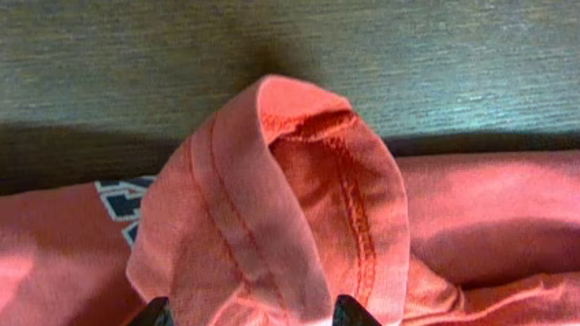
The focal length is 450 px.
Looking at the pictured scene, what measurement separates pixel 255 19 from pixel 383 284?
0.296 feet

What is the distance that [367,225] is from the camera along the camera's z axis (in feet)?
0.43

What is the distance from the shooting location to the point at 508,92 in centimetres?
16.1

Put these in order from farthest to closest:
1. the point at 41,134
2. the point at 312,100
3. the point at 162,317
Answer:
the point at 41,134 → the point at 312,100 → the point at 162,317

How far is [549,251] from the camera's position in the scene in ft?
0.55

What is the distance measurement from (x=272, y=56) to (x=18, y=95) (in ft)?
0.28

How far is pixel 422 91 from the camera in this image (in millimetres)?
156

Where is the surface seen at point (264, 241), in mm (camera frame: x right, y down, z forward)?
(-6, 19, 105)

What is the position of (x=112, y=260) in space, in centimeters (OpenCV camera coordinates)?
(-5.7, 3.2, 13.9)

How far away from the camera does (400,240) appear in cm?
13.4

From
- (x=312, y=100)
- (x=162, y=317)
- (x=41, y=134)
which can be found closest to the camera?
(x=162, y=317)

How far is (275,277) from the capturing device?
0.347 feet

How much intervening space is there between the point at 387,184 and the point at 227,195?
5.1 centimetres

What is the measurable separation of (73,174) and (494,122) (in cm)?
15.2

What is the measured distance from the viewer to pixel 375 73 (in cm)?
15.2

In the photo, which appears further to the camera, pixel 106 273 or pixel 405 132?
pixel 405 132

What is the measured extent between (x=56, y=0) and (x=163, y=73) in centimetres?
3.8

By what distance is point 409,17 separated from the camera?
5.74 inches

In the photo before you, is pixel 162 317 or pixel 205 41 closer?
pixel 162 317

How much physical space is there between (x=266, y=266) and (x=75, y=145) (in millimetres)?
86

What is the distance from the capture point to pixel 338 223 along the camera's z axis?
13.2 cm

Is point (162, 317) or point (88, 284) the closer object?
point (162, 317)

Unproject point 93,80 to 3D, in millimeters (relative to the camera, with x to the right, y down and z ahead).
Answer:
(-64, -27, 140)
